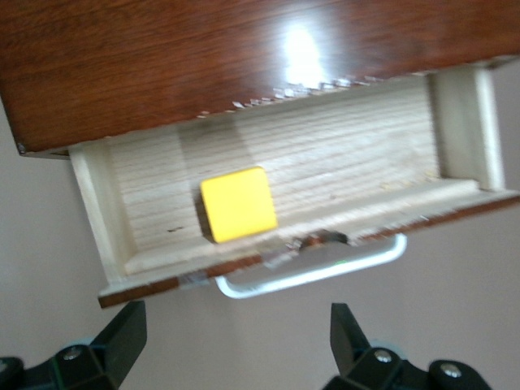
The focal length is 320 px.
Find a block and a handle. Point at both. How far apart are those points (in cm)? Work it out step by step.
Block: pixel (236, 203), depth ≈ 23.5 cm
Handle: pixel (327, 272), depth ≈ 27.5 cm
Gap across the image ≈ 9.7 cm
Depth gap = 27.5 − 23.5 = 4.0 cm
Total distance = √(gap across the image² + depth gap²) = √(9.7² + 4.0²) = 10.5 cm
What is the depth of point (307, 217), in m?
0.270
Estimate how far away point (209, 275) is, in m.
0.223
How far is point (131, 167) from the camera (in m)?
0.274
